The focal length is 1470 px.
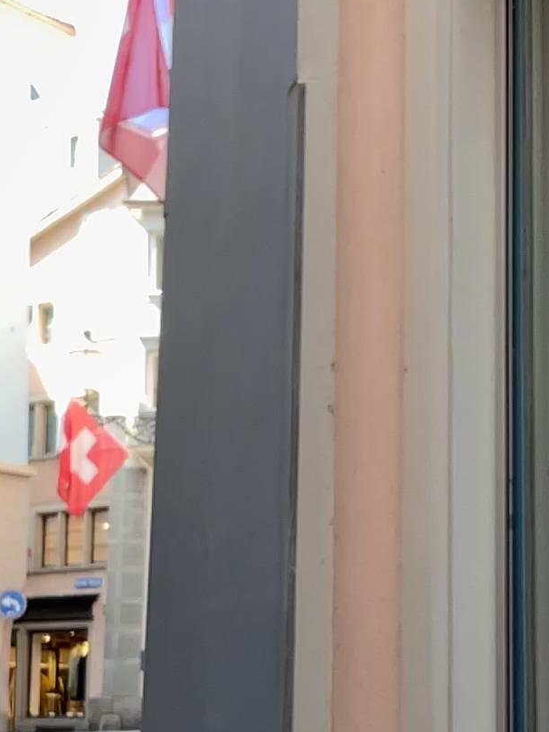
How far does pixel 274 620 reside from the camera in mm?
3194

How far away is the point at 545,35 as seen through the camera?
9.82ft

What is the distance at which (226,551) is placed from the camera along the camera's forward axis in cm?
349

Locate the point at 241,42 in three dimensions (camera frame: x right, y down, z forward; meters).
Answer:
(-0.08, -0.80, 3.80)

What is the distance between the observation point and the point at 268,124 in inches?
140

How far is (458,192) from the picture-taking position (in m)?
2.91

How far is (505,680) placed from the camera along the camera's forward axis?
265 cm

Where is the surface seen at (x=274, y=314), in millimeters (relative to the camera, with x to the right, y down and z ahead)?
(0, -116, 3400)

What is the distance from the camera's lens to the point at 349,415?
305 centimetres

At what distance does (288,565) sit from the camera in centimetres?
314

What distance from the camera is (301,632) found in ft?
10.0
